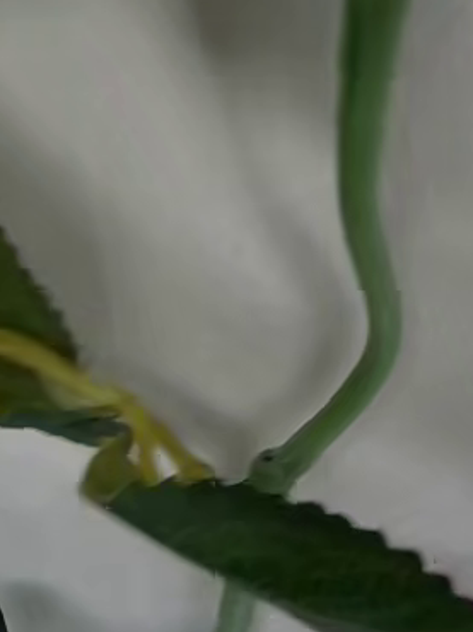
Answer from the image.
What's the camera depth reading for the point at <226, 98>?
7.9cm
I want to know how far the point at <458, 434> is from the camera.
9.4cm
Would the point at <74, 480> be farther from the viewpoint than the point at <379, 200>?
yes
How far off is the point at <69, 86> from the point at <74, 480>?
5.8cm
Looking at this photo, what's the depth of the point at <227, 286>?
8.9cm
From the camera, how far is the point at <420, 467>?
9.7cm
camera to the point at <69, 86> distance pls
8.1cm
